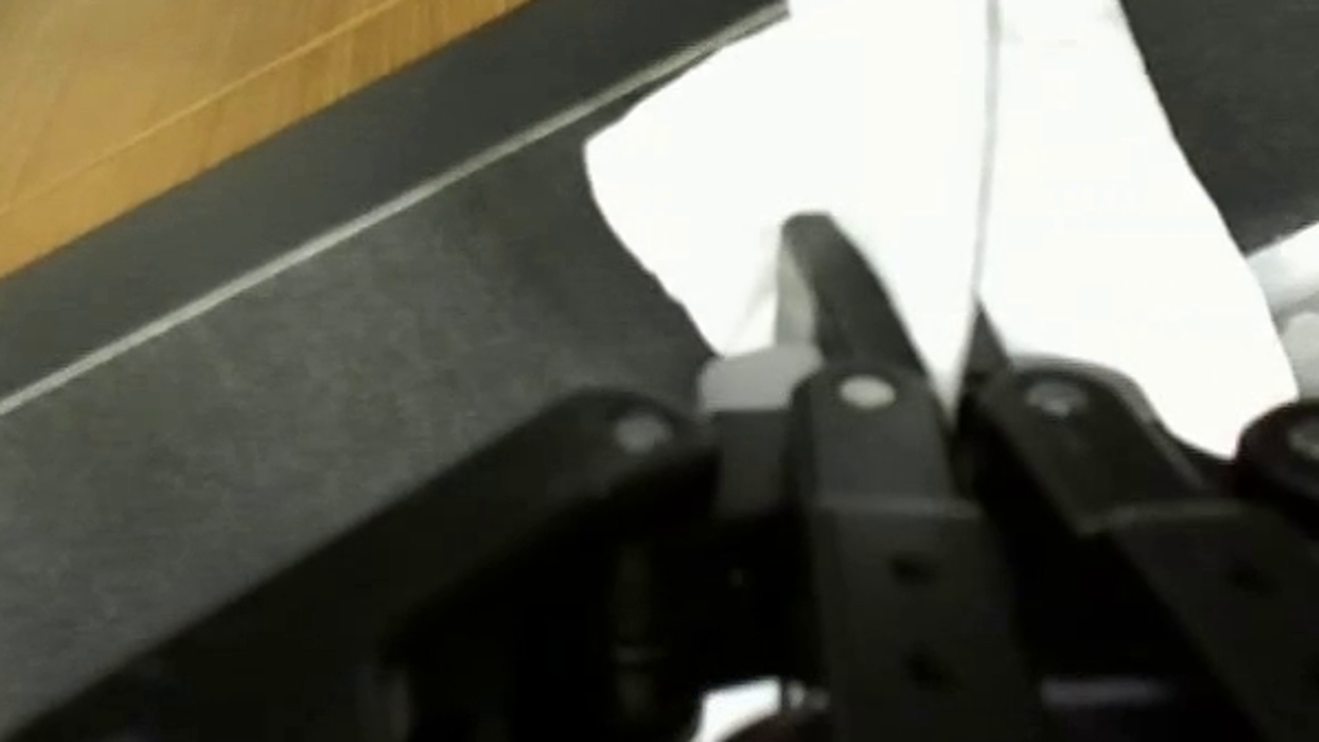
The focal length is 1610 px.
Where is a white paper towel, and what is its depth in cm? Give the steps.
Position in the image: (941, 111)
Edges: (676, 298), (1146, 71)
Size in the image = √((1146 - 676)² + (298 - 71)²) = 522 px
Actual size ≈ 5.7 cm
Distance = focal length · actual size / size in the image = 1610 · 5.7 / 522 = 17.6 cm
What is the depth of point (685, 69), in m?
0.177
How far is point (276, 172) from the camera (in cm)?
20.4
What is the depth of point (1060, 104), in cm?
17.7
